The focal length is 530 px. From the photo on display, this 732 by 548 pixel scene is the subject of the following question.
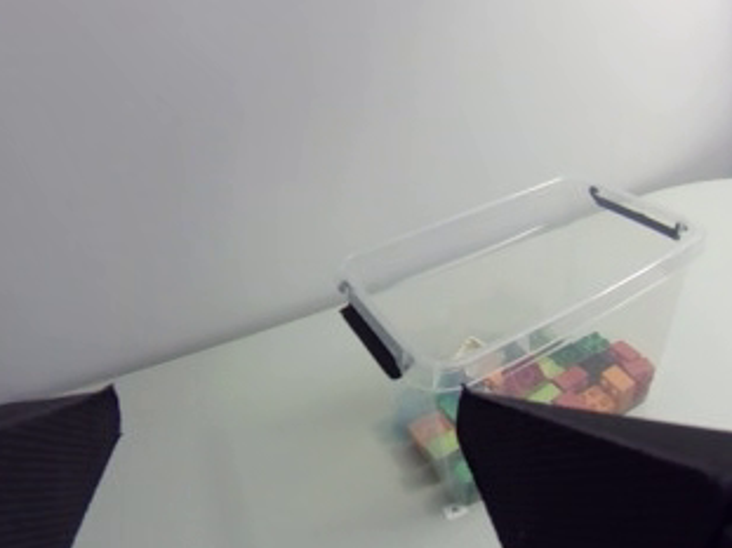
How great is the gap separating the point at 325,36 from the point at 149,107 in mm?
227

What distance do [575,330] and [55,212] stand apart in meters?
0.577

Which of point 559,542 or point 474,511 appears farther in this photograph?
point 474,511

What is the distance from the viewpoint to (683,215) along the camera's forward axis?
765 millimetres

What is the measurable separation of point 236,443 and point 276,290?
0.241 meters

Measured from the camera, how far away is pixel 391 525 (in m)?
0.413

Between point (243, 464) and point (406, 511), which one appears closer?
point (406, 511)

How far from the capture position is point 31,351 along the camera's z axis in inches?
24.68

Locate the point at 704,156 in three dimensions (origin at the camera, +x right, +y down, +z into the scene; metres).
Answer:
(0.695, -0.228, 0.906)

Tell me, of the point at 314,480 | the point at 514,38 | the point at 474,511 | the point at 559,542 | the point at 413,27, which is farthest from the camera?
the point at 514,38

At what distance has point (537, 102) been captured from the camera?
0.729 m

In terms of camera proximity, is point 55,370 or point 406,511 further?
point 55,370

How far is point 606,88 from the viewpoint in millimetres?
761

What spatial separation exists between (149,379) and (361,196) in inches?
14.68

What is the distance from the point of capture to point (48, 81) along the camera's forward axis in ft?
1.654

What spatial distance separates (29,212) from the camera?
556 mm

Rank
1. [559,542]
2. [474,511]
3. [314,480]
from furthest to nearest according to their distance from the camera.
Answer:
[314,480] → [474,511] → [559,542]

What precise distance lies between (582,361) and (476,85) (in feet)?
1.454

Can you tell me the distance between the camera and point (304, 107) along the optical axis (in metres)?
0.625

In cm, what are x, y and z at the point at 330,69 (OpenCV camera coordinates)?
(-3.8, -24.9, 61.6)

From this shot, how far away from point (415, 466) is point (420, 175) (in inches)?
15.63

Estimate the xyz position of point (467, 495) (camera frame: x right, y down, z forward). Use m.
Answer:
(0.088, 0.181, 0.409)

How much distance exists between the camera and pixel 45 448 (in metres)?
0.067
